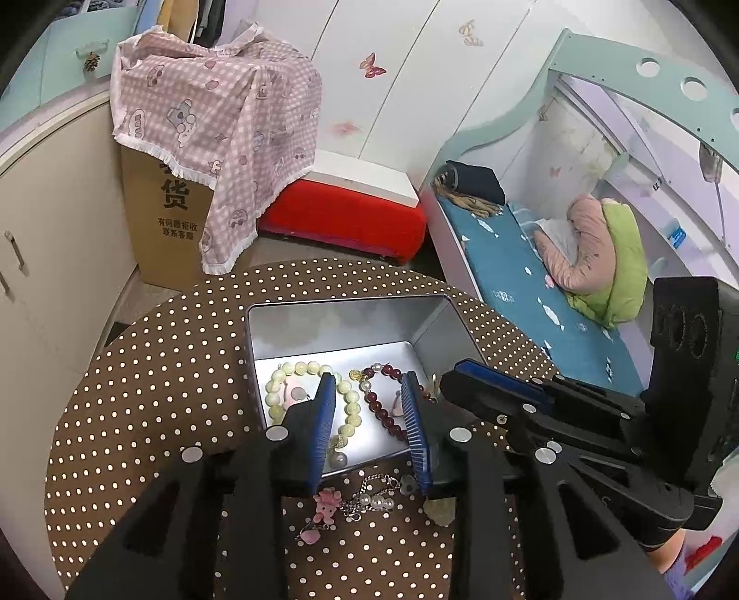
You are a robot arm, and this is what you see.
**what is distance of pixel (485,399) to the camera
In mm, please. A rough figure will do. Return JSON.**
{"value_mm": 125}

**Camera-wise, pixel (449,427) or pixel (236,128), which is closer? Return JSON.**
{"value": "pixel (449,427)"}

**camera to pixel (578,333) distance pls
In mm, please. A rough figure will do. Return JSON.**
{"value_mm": 1004}

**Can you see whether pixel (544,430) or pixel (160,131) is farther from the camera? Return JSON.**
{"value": "pixel (160,131)"}

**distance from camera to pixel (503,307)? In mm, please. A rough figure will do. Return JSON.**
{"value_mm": 885}

